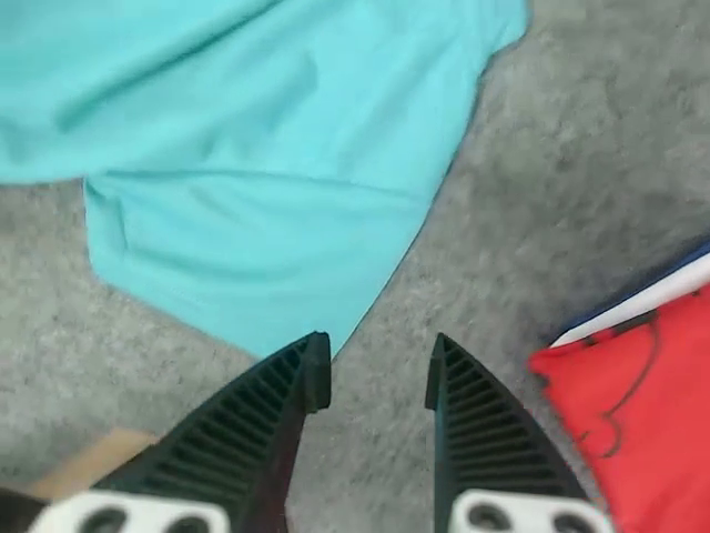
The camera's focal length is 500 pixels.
Depth reading at point (x=47, y=352)? Use millimetres.
=> 219
how far away is point (x=405, y=147) from point (x=260, y=222)
Use millimetres.
=> 68
How far is point (x=47, y=352) to point (x=175, y=263)? Use millimetres.
=> 71
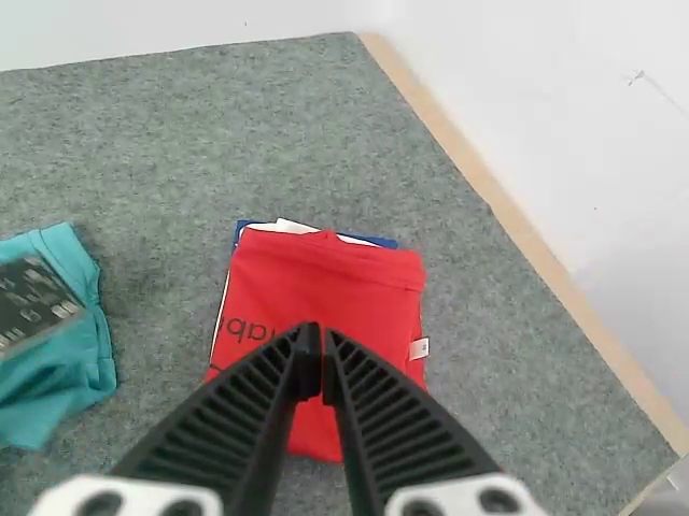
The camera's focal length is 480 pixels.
Depth reading at point (x=6, y=330)? Use millimetres.
=> 186
how far away is point (x=354, y=355) from point (x=422, y=227)
Use millimetres.
=> 388
How far is point (x=132, y=225) to point (x=648, y=239)? Use millimetres.
=> 461
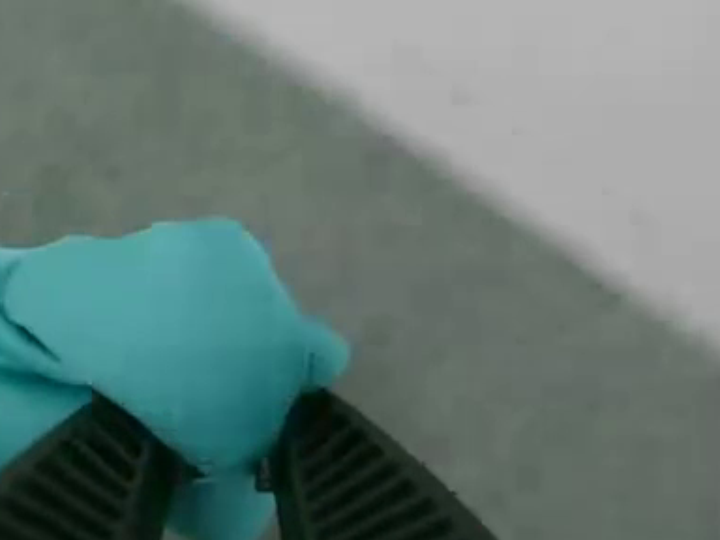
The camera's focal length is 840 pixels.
Depth reading at point (x=179, y=25)? Use millimetres.
=> 537
how far away is point (x=542, y=533) from point (x=291, y=134)
Use millimetres.
=> 291
How far is point (x=486, y=19) to point (x=115, y=55)? Use millimetres.
=> 223
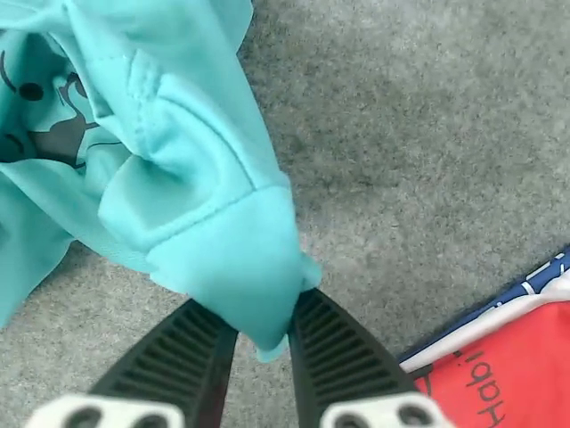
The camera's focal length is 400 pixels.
Depth reading at point (x=346, y=288)? Use millimetres.
=> 257
how far away is point (x=379, y=267) from point (x=346, y=288)
Use millimetres.
=> 25
How far is point (x=395, y=154) to point (x=475, y=41)? Use millimetres.
=> 79
